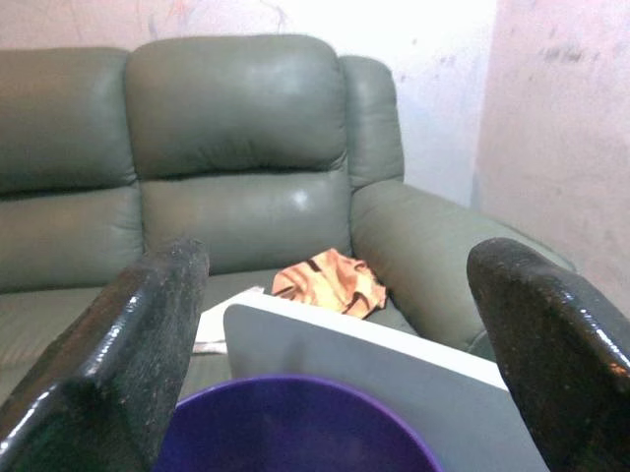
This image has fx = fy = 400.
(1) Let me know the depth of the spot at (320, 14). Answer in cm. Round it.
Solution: ~110 cm
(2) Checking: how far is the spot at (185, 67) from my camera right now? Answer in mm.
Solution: ~899 mm
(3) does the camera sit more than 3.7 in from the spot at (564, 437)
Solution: nope
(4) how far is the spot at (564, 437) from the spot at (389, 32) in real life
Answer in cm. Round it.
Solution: ~124 cm
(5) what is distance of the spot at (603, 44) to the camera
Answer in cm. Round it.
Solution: ~84 cm
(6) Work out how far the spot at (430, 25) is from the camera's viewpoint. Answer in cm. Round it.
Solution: ~114 cm
